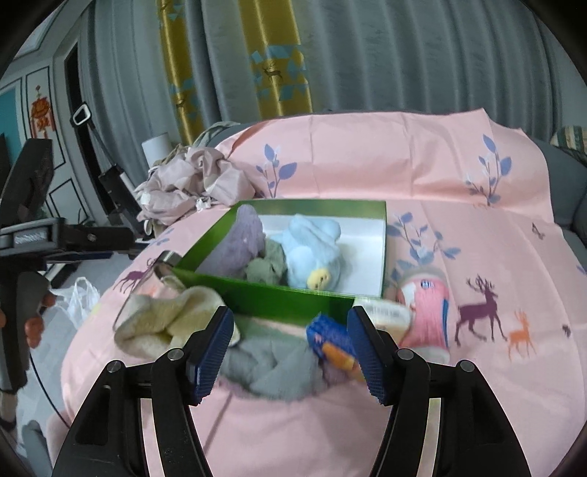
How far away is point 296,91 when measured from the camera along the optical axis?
2.605ft

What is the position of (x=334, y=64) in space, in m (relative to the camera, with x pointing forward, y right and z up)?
(0.675, 0.175, 0.758)

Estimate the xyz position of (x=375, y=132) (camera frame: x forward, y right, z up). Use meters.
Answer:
(0.461, 0.200, 0.283)

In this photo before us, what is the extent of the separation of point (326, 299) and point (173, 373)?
0.159 meters

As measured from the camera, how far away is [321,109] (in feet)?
2.736

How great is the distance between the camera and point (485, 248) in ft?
0.927

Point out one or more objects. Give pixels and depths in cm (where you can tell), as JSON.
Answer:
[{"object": "purple mesh puff", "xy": [242, 239]}, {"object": "light blue plush toy", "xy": [312, 250], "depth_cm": 26.3}, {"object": "olive cloth", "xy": [266, 270], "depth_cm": 26.4}, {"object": "green box", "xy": [257, 290], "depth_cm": 23.2}]

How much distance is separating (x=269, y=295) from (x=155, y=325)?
0.134 meters

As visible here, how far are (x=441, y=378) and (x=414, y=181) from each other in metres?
0.520

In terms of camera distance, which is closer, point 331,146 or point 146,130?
point 331,146

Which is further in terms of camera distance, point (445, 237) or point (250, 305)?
point (445, 237)

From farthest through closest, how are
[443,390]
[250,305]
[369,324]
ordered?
[250,305]
[369,324]
[443,390]

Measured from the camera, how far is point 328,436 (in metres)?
0.147

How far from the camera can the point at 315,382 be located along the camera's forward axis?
18.3 cm

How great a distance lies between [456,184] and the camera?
0.411 meters

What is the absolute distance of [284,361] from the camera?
0.205m

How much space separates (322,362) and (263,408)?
7.4 centimetres

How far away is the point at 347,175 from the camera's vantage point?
51.5cm
